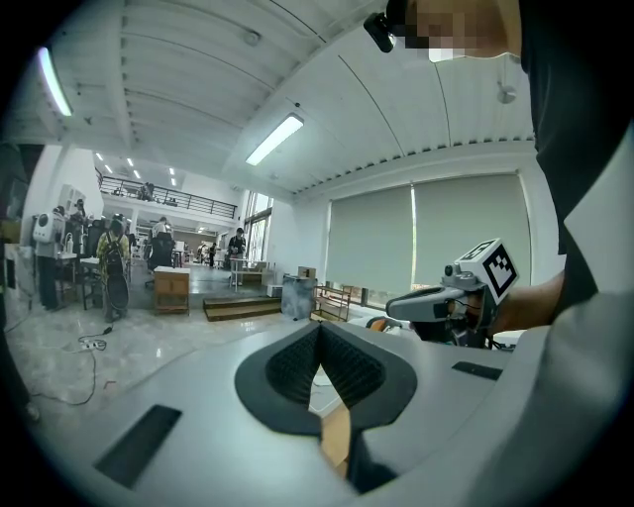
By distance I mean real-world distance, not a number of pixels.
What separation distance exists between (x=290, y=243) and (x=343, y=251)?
1.565m

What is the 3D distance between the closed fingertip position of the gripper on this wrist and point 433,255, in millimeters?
2449

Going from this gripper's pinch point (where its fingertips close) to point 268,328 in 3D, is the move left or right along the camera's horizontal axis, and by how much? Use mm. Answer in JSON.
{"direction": "left", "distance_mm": 805}

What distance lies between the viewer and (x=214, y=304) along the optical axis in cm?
235.4

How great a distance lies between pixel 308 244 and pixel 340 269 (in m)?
0.990

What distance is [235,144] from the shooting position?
1.890 m

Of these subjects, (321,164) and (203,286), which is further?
(203,286)

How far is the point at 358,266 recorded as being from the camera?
2.717 metres

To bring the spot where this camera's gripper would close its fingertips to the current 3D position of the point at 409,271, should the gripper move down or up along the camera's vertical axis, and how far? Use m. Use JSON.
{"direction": "down", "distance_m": 0.291}

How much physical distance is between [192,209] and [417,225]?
6963 mm

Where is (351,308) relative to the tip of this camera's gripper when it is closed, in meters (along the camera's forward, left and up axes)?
(2.490, -0.610, -1.023)

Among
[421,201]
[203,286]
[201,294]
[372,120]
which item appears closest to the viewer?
[372,120]

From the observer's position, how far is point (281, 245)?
164.17 inches

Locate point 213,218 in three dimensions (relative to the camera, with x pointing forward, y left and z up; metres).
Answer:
(5.230, 4.136, 1.251)

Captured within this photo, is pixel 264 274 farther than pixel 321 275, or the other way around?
pixel 264 274

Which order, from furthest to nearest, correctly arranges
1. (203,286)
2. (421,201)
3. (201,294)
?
(203,286) > (201,294) > (421,201)

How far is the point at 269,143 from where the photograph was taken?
5.222ft

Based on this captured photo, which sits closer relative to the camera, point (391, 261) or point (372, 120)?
point (372, 120)

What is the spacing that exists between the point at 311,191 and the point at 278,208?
1492mm

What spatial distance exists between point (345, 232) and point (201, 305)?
3234mm

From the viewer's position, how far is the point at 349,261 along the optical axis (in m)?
2.856

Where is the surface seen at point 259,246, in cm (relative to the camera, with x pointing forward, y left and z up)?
(545.4, 220.0, 13.6)

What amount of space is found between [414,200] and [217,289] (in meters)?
4.292

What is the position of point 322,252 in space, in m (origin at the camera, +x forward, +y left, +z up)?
(3.215, -0.111, -0.050)

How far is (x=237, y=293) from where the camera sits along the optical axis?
3052mm

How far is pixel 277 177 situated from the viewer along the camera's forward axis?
8.310 feet

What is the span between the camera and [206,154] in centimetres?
206.4
